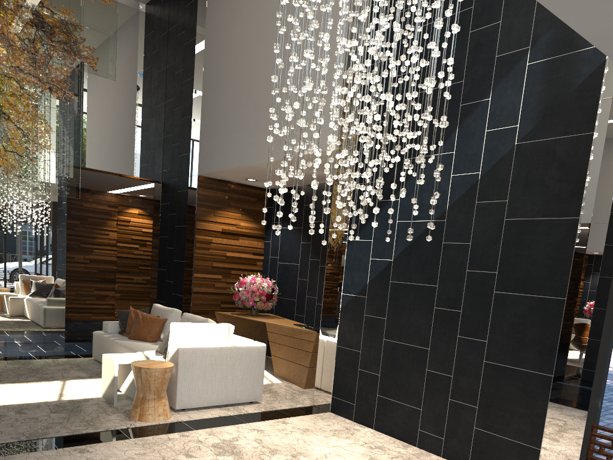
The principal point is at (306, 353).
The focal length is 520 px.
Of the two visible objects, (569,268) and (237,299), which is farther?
(237,299)

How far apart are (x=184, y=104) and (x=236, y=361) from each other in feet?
16.4

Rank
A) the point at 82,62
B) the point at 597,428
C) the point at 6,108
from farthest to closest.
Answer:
the point at 82,62 → the point at 6,108 → the point at 597,428

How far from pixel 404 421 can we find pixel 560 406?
1.47 meters

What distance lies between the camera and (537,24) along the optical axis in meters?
3.74

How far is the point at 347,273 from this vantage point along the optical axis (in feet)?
17.6

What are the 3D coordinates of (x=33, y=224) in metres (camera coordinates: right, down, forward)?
(-4.15, -1.96, 7.85)

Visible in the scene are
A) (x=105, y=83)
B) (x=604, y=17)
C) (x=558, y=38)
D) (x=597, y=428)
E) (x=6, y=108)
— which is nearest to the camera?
(x=604, y=17)

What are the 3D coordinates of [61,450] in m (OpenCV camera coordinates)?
(-1.85, 0.73, 3.90)

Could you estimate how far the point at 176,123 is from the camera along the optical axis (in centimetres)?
843

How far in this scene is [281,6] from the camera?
20.1ft

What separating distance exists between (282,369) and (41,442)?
360 centimetres

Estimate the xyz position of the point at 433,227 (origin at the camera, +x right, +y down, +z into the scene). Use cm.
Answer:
(90, -89, 365)

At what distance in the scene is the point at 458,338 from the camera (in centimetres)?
435

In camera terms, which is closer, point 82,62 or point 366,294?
point 366,294

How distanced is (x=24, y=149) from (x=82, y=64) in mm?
1443

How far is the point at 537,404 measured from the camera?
383 cm

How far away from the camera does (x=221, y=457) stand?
4.05 m

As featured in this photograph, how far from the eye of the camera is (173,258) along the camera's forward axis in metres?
8.65

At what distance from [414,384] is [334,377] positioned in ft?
3.59

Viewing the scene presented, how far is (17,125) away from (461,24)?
5.62 m

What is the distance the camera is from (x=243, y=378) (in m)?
5.53

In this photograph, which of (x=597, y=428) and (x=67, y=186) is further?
(x=67, y=186)
